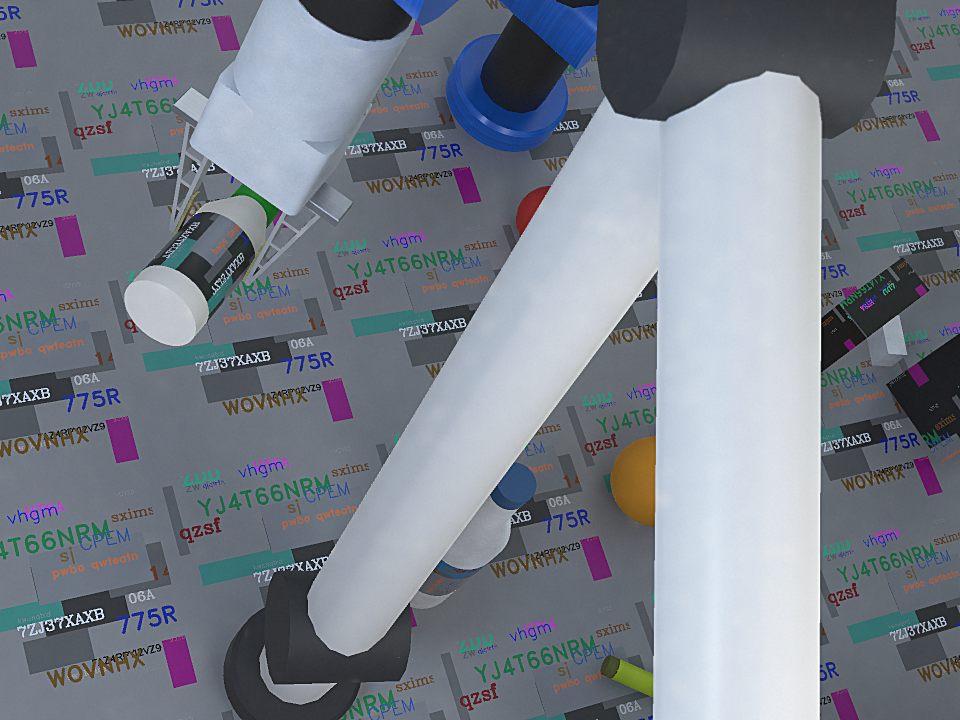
Estimate how far from the lens the block at pixel [887, 344] is. (Unit: m) Tell me briefly.
Somewhere near 1.55m.
What's the z-distance of the spot at [647, 470] from the camera, in m? Tell me briefly.
1.35m or so.
depth of the bottle at pixel [199, 267]
(Unit: m) Tell me briefly.
Close to 0.93m.
I'd like to know which is nearer the camera: the spot at [292, 217] or the spot at [144, 209]. Tell me briefly.
The nearer one is the spot at [292, 217].
Who's farther from the camera here, the spot at [110, 279] or the spot at [895, 340]? Tell me briefly.
The spot at [895, 340] is the more distant one.
What's the range from the camera to the spot at [940, 214], in m? Tell me briefly.
Roughly 1.68m.
So how far away from us is the spot at [186, 408] in this picture, in m? Tell me briefly.
Roughly 1.31m.
What distance separates the spot at [144, 209] from the bottle at pixel [199, 267], in m? Tell me briefly.
0.46m or so.
